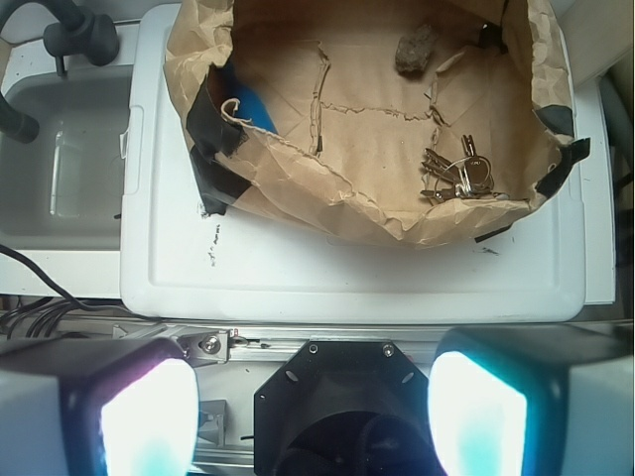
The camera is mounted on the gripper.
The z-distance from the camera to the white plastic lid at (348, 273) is 27.8 cm.
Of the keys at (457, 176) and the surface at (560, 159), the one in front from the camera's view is the surface at (560, 159).
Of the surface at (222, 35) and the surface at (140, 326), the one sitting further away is the surface at (140, 326).
